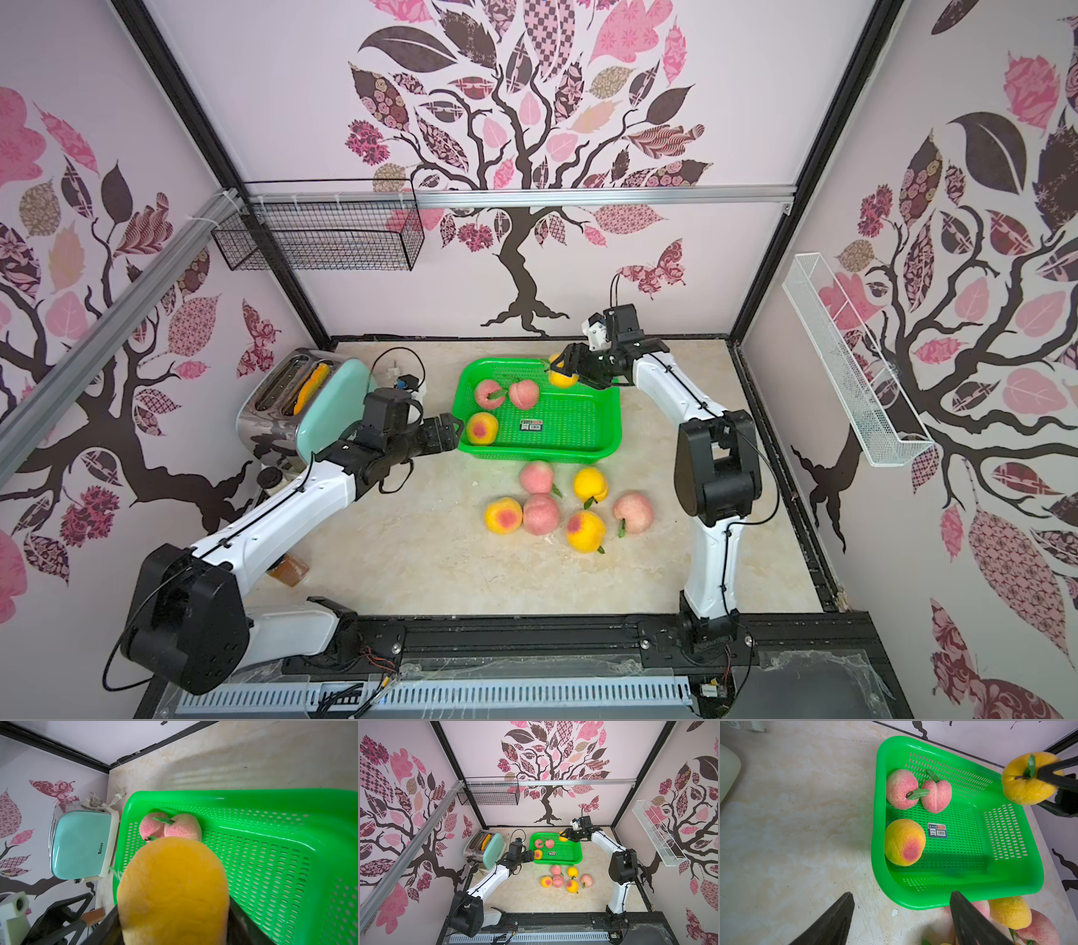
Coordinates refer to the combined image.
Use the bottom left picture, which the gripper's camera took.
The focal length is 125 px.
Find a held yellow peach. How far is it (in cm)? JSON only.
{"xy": [174, 891], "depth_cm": 6.7}
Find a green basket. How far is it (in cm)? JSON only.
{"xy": [271, 802], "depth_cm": 11.9}
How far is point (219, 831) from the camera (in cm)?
24.1
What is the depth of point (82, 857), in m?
0.457
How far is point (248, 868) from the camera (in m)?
0.205
